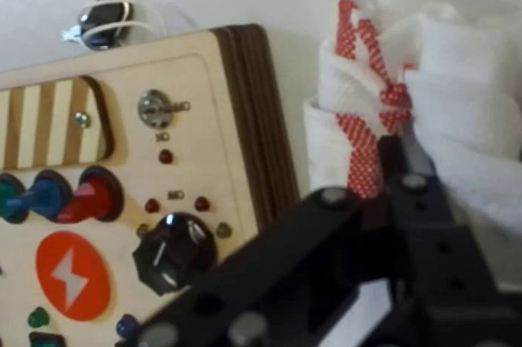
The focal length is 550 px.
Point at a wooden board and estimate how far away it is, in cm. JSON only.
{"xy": [208, 68], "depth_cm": 18.4}
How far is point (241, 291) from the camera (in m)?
0.09
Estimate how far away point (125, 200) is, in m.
0.21
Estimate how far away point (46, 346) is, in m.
0.25
